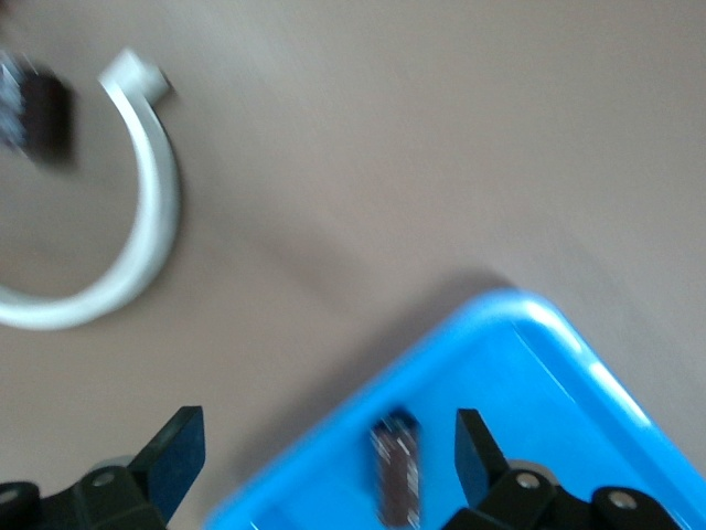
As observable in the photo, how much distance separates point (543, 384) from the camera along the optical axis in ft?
0.860

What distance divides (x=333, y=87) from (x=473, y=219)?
0.366 feet

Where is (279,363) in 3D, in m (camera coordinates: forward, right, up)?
(0.271, -0.049, -0.060)

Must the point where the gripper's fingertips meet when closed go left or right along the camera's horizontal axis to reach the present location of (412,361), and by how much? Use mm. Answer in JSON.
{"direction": "right", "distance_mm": 41}

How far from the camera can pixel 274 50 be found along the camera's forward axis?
244 millimetres

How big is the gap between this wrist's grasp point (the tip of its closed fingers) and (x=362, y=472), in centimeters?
13.3

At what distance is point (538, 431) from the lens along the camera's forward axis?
0.875ft

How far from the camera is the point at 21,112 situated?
9.05 inches

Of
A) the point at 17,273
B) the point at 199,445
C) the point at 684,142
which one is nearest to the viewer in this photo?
the point at 199,445

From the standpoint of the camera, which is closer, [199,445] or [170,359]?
[199,445]

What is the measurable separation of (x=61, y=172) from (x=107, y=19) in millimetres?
95

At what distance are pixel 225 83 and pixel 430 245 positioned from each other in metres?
0.153

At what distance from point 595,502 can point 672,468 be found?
0.196m

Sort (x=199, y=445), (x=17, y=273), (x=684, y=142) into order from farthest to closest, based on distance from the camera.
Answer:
1. (x=17, y=273)
2. (x=684, y=142)
3. (x=199, y=445)

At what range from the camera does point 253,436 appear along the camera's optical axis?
0.915 ft

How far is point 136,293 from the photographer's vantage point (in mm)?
259

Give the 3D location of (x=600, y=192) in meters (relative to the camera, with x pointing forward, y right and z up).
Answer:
(0.246, 0.141, 0.045)

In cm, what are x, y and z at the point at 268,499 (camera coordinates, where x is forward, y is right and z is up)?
(25.3, -5.2, -13.7)

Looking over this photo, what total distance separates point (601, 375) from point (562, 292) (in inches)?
2.04

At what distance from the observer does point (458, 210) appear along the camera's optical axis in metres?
0.252

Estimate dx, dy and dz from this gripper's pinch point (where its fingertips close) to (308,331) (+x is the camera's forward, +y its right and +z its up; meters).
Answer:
(0.103, -0.020, 0.024)

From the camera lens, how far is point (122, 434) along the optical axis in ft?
0.930

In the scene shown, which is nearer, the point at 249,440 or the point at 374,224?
the point at 374,224

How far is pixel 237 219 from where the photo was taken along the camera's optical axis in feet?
0.850

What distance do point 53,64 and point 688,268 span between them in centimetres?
39.5

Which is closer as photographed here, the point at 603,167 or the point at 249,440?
the point at 603,167

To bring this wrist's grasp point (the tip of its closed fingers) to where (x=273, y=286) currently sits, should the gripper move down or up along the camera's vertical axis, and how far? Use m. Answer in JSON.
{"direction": "up", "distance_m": 0.052}
